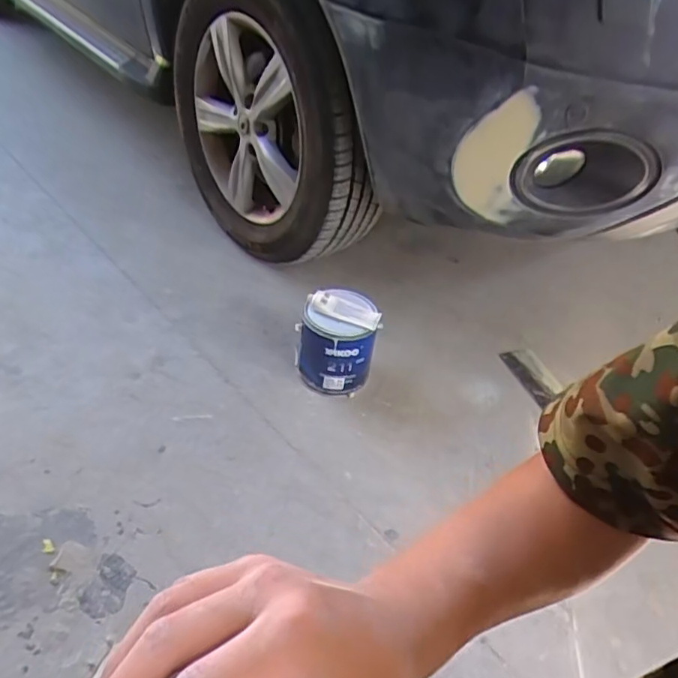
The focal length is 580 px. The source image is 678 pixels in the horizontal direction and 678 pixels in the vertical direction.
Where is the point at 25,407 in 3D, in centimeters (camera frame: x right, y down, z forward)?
(-56.4, 12.3, 104.6)

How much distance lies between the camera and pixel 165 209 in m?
1.576

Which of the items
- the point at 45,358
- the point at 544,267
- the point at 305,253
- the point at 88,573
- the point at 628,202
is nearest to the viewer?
the point at 88,573

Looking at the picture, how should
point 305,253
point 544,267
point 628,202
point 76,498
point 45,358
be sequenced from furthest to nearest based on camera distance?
point 544,267 → point 305,253 → point 45,358 → point 628,202 → point 76,498

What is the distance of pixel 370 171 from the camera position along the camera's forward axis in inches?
45.12

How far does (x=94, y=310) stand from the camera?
1265 mm

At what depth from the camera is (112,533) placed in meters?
0.885

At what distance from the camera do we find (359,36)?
1049mm

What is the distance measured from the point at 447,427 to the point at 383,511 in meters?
0.249

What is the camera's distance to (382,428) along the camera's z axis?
110.4 centimetres

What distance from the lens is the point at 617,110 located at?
93.7cm

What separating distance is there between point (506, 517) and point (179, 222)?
1.374 m

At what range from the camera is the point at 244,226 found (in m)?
1.472

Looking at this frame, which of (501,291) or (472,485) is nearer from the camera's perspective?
(472,485)

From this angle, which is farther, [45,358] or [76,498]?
[45,358]

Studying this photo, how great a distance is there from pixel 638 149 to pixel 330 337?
0.634 m

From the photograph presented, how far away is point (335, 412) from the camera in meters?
1.130

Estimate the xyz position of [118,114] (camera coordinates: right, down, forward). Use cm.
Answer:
(-67.0, -68.3, 177.3)

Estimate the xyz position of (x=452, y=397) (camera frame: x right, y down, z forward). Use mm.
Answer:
(234, 120, 1202)

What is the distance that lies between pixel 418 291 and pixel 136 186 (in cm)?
84.5

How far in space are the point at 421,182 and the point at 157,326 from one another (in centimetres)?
63.4

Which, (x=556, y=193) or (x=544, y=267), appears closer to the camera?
(x=556, y=193)

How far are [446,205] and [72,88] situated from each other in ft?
4.526
